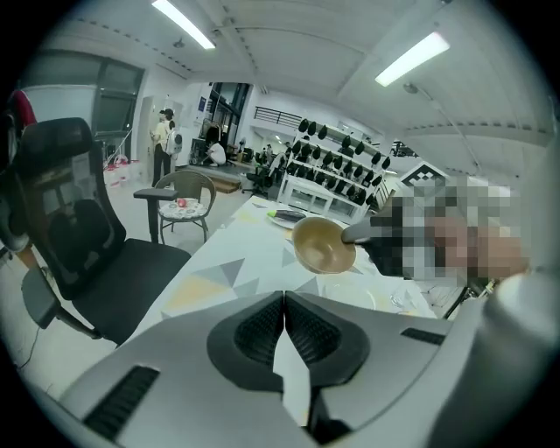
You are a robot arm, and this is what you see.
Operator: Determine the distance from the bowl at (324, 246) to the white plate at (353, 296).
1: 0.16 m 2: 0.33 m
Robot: 1: 0.16 m
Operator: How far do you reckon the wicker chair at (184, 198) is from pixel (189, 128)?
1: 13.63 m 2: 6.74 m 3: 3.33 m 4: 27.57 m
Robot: 3: 3.33 m
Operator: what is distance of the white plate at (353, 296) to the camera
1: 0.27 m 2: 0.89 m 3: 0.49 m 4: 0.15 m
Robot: 1: 0.27 m
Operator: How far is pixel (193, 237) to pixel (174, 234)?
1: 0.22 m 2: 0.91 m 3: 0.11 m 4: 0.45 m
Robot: 1: 0.22 m
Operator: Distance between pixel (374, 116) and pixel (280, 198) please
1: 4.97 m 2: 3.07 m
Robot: 2: 3.07 m
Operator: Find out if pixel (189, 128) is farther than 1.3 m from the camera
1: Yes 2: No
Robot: 1: Yes
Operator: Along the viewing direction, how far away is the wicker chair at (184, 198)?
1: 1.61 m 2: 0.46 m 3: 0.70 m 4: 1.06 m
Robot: 4: 1.06 m
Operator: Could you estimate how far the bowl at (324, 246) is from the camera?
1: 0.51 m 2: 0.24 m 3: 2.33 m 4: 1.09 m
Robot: 2: 0.24 m
